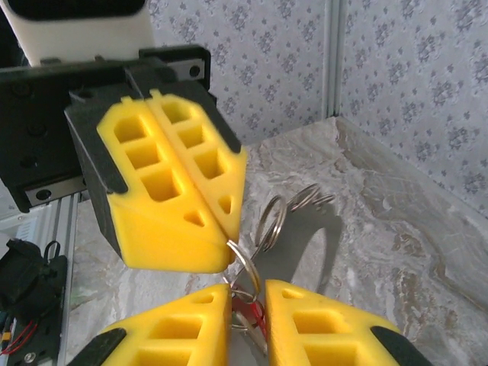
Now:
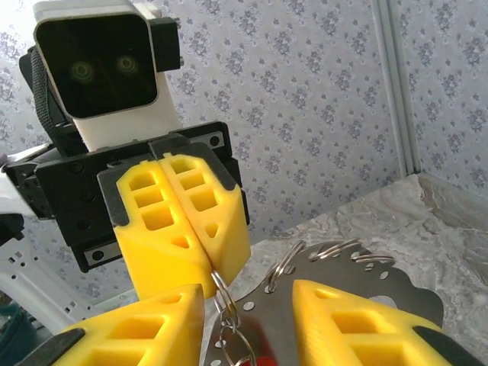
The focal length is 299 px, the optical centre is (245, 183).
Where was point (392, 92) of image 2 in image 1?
[329, 31]
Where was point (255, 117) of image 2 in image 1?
[188, 31]
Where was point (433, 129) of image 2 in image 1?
[358, 75]
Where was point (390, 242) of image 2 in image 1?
[305, 176]
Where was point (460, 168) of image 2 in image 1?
[372, 116]
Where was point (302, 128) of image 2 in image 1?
[237, 53]
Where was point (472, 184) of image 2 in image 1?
[378, 132]
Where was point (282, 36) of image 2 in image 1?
out of view
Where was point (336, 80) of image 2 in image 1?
[279, 5]
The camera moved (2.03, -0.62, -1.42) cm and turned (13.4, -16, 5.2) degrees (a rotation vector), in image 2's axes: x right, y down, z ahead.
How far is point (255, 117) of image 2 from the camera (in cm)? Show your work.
Same point in image 1: (188, 31)
Lens distortion: small
Corrected for the turn = (188, 31) rotated by (-13.4, 16, -5.2) degrees = (264, 114)
Shift in x = 264 − 255 = 9 px, too small to triangulate
Depth by eye ≈ 71.4 cm
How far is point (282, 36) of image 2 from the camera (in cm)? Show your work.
Same point in image 1: out of view, so can't triangulate
Depth by eye ≈ 66.1 cm
